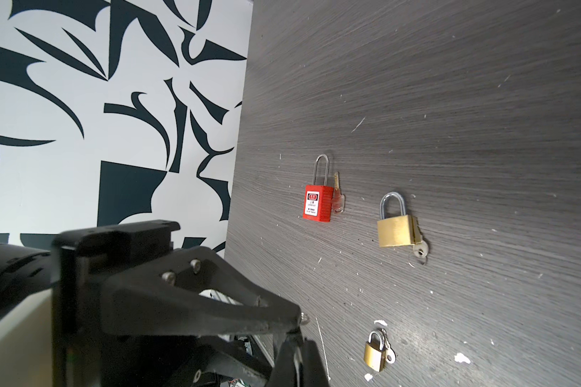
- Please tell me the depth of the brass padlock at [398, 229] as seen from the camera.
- 233 mm
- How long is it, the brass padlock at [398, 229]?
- 50 mm
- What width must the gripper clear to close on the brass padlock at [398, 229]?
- 33 mm
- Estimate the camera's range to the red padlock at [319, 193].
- 320 mm
